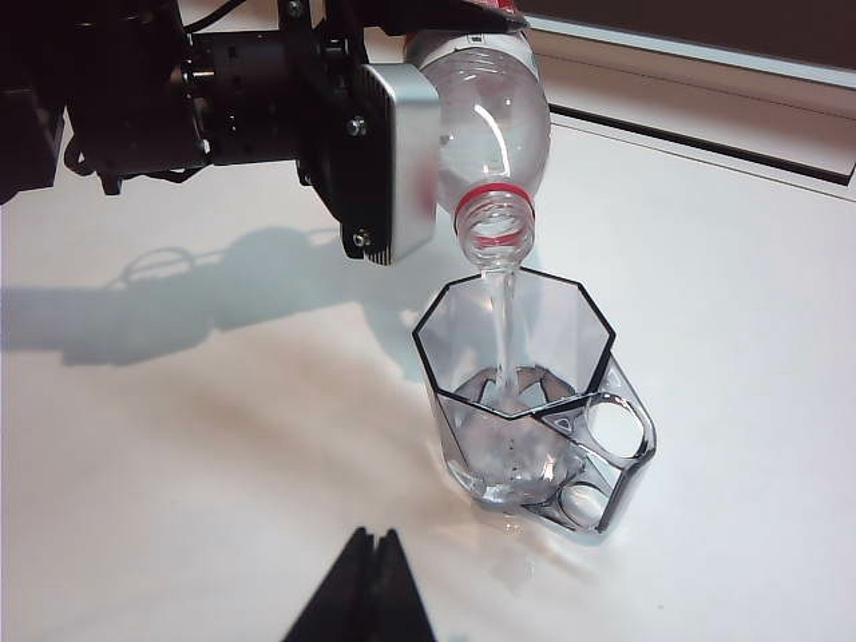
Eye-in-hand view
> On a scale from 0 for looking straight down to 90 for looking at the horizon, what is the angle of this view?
42 degrees.
